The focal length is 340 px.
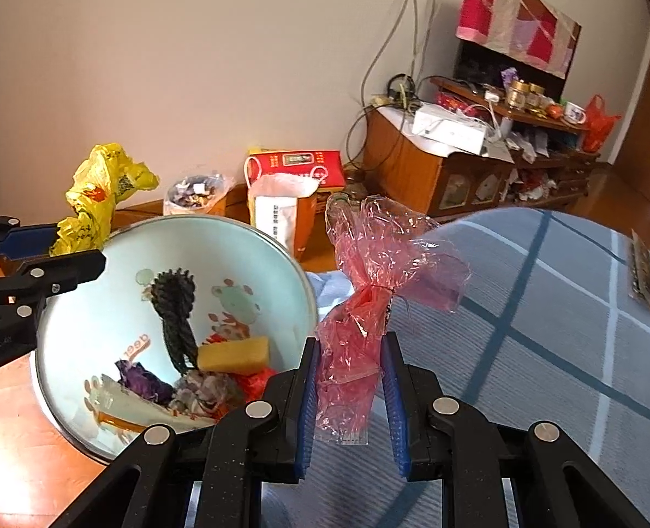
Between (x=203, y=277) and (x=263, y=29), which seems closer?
(x=203, y=277)

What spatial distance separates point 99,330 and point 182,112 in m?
1.052

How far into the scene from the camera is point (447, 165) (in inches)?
42.17

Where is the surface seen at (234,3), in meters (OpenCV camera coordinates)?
(-0.325, -0.882, 0.867)

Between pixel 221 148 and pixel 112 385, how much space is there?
115.8 cm

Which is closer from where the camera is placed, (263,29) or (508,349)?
(508,349)

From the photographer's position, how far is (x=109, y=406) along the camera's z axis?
213 millimetres

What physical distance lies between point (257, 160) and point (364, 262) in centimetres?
107.5

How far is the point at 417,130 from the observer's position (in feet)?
3.368

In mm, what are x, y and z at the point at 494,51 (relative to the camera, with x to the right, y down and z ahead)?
(734, -943, 1134)

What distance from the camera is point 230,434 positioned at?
0.069m

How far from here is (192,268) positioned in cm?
32.3

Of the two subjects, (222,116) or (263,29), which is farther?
(222,116)

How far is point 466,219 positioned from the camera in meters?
0.313

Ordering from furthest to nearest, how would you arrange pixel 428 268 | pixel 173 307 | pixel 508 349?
pixel 173 307 → pixel 508 349 → pixel 428 268

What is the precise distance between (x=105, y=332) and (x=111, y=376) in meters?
0.045

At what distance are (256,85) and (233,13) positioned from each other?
30.2cm

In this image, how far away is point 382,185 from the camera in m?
1.397

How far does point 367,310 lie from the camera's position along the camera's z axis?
0.135 m

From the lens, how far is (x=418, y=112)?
0.989 metres

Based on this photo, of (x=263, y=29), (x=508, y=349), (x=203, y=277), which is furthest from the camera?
(x=263, y=29)

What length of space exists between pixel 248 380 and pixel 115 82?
1.136 m

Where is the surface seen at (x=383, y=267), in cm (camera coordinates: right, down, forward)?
(2.7, 0.1, 15.1)
